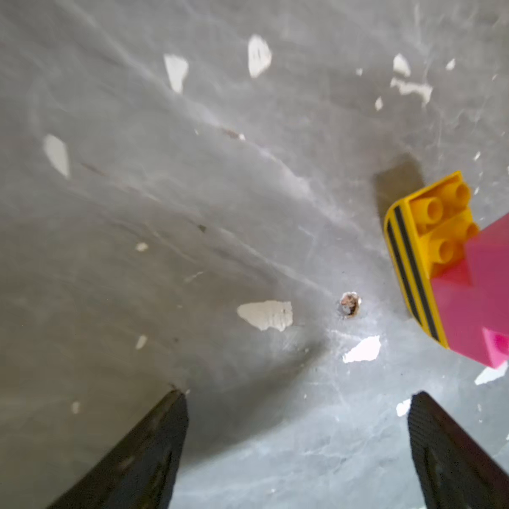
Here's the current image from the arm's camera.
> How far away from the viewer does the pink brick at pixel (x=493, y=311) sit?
9 centimetres
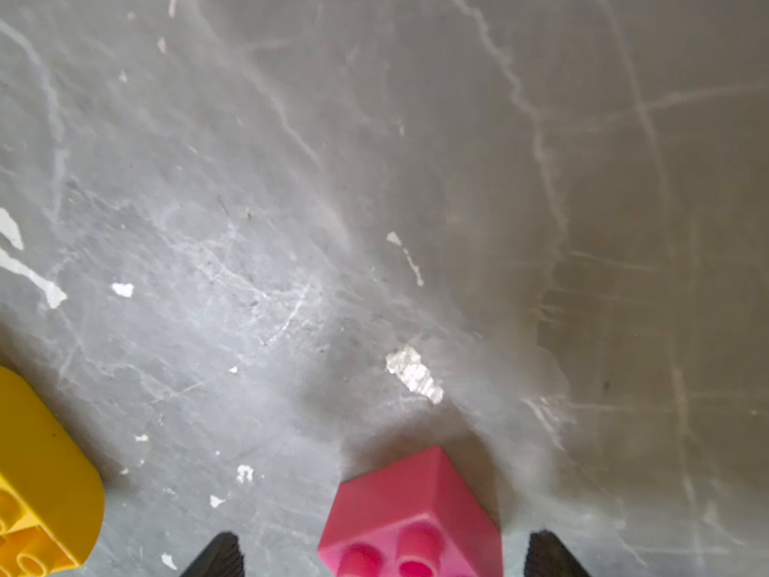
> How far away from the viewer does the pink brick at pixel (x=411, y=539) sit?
9 centimetres
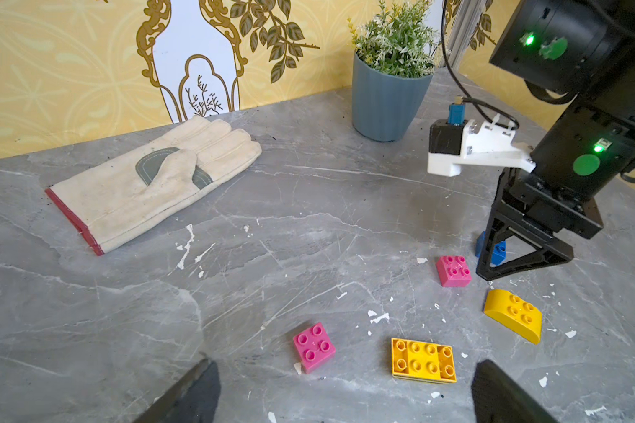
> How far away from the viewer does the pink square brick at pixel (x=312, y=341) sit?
27 centimetres
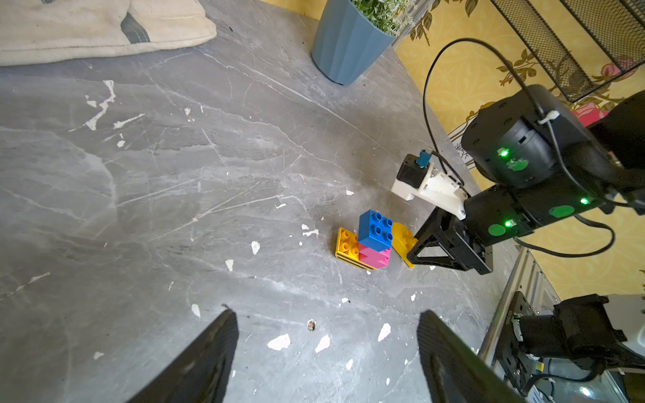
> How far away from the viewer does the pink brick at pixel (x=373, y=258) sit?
27 centimetres
